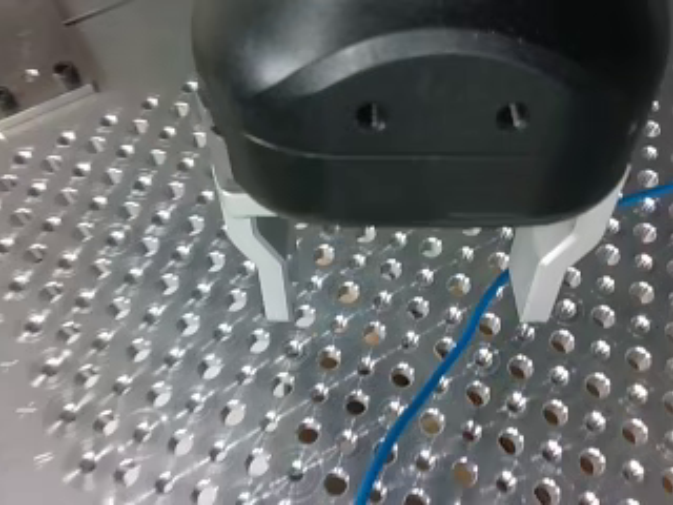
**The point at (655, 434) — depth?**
about 8.8 in

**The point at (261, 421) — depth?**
about 9.0 in

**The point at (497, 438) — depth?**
about 8.8 in

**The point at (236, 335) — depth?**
about 9.7 in

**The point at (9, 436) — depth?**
about 9.0 in

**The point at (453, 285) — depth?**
about 10.1 in

